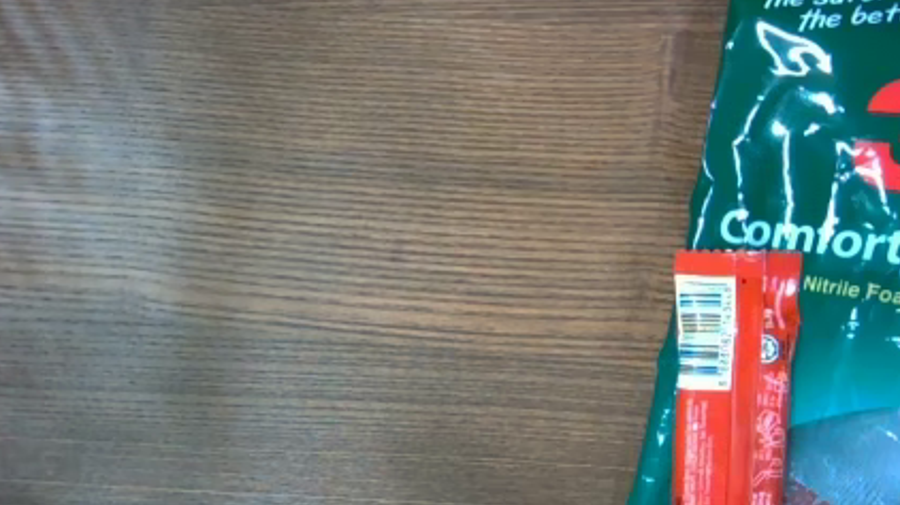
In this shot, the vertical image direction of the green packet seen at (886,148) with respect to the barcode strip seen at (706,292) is up.
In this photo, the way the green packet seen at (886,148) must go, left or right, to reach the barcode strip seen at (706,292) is left.
